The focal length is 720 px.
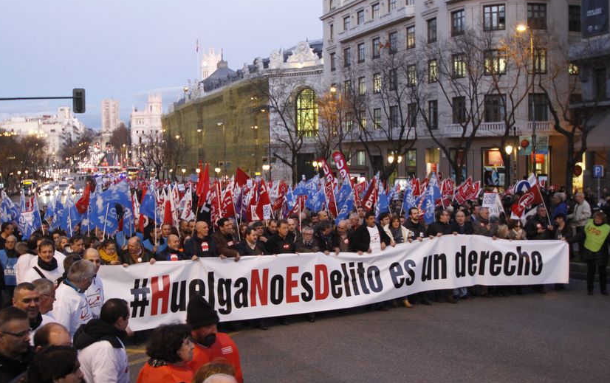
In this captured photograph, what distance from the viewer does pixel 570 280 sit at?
16163mm

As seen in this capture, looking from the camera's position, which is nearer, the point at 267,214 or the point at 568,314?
the point at 568,314

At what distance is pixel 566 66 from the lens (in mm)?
45669

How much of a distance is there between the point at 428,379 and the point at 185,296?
405 cm

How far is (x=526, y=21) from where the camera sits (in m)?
47.1

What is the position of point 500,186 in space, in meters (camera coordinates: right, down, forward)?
(12.46, -0.33, 46.34)

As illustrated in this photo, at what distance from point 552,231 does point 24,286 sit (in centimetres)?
1275

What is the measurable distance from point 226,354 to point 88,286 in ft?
7.46

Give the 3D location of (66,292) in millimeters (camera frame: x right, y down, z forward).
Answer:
(-2168, 921, 6516)

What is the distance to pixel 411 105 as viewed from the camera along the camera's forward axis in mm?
47794

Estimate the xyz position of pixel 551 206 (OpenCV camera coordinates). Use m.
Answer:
(8.04, 0.51, 23.73)

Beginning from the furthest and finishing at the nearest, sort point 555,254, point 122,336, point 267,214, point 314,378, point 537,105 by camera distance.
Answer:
1. point 537,105
2. point 267,214
3. point 555,254
4. point 314,378
5. point 122,336

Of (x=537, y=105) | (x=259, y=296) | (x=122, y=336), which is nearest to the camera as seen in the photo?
(x=122, y=336)

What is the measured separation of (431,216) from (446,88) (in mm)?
33754

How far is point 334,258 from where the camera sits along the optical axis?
39.3ft

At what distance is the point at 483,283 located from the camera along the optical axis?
533 inches

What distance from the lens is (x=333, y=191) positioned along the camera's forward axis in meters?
20.0

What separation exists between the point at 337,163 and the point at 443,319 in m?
12.6

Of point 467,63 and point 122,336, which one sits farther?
point 467,63

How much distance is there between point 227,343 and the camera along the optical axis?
17.0ft

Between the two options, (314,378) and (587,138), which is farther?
(587,138)

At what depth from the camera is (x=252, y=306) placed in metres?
11.2

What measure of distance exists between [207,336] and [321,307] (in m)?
6.80
